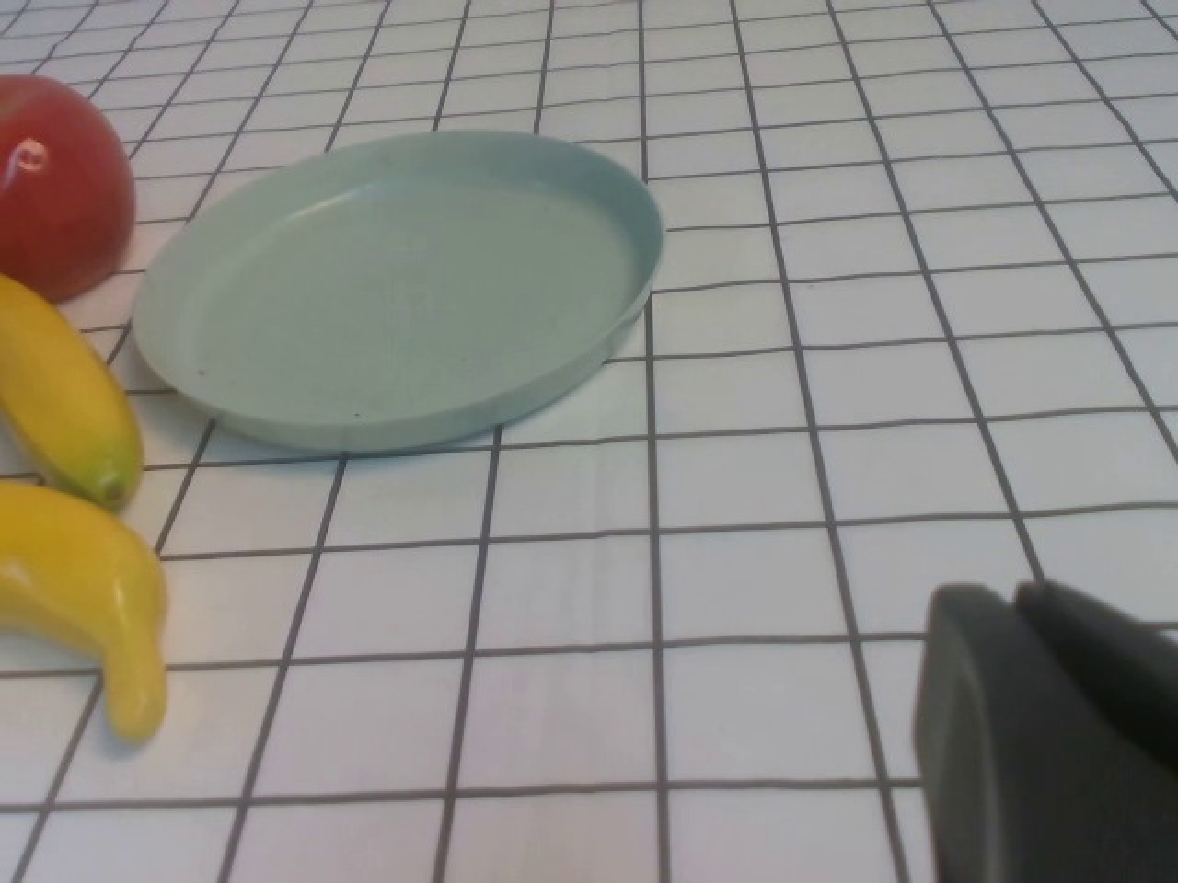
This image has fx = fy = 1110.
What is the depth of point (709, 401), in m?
0.337
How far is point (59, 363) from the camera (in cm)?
33.4
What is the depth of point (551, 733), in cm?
25.8
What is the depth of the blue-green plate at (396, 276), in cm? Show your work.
Actual span ~ 17.6 cm
Edge pixels: (134, 321), (657, 266)
Span in the image = sqrt((657 - 134)**2 + (321 - 266)**2) = 526 px
Depth = focal length * actual span / span in the image = 1110 * 17.6 / 526 = 37.1 cm
